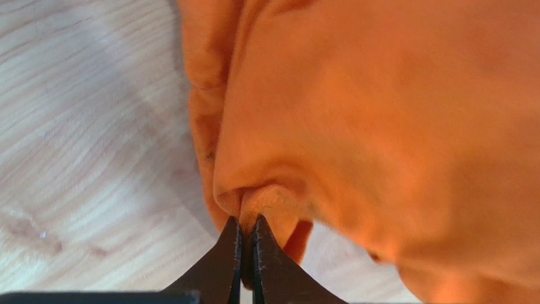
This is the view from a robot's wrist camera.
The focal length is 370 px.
Prompt: How far is the spot at x=121, y=289 from me, looking through this camera? I need it in cm. Leave out the unit.
Response: 19.4

Prompt: If I'm looking through this camera, how far away is the spot at x=276, y=86? I need it in cm. Leave out the unit.
Response: 13.0

Prompt: Checking: how far is the spot at x=185, y=74 from my camera right now? I need it in cm. Leave out the unit.
Response: 15.2

Prompt: What is the distance between the spot at x=14, y=95 and the spot at x=29, y=69, measured point to point? I need it in cm. Leave out the unit.
Response: 1.3

Prompt: Measured from the camera, is the spot at x=29, y=69 farther than the spot at x=133, y=221? Yes or no?
Response: No.

Prompt: Please report the distance between the lens and the spot at x=253, y=67. I need it in cm. Leave out the unit.
Response: 13.3

